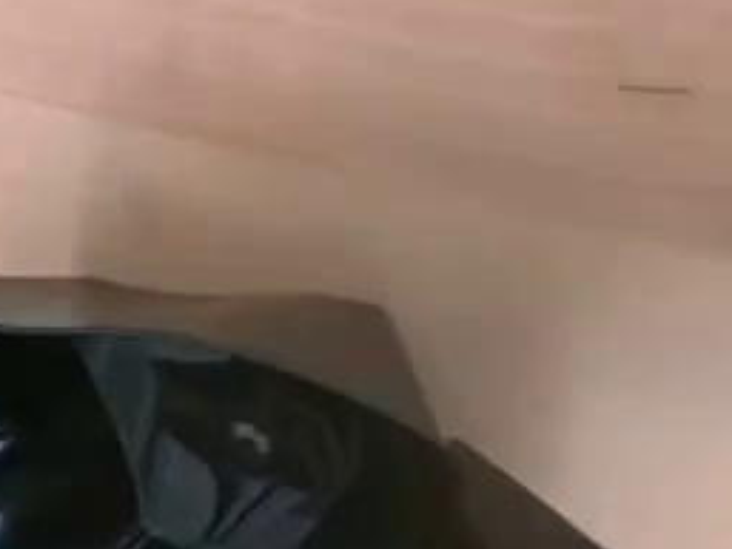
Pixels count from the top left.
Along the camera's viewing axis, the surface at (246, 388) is eleven centimetres out.
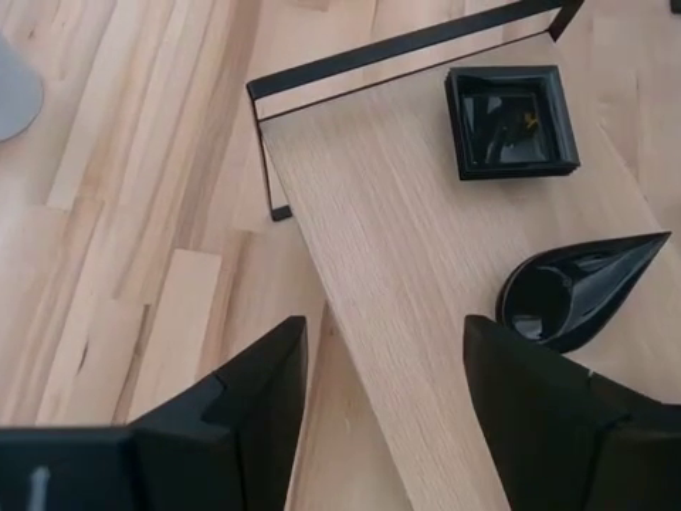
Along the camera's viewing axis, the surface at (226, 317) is thirty-eight centimetres out.
